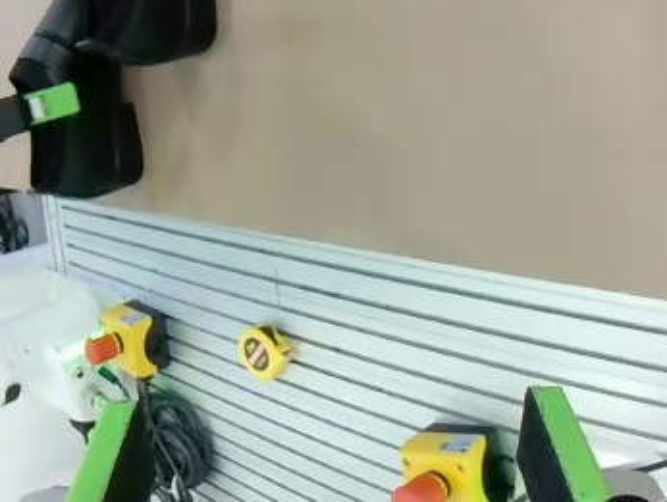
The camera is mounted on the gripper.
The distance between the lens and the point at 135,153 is 60.4 centimeters.
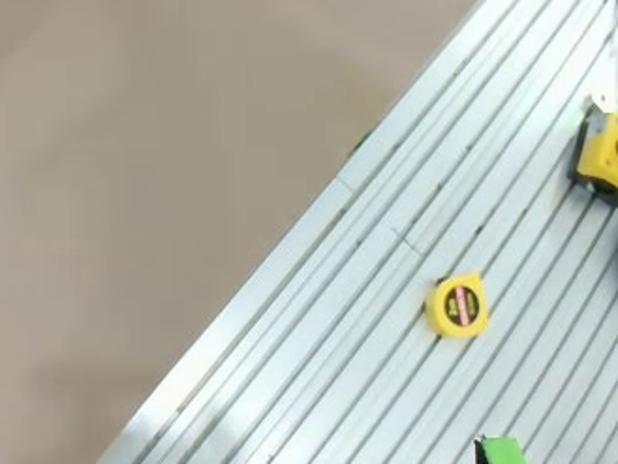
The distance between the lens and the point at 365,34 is 52.8 centimeters.
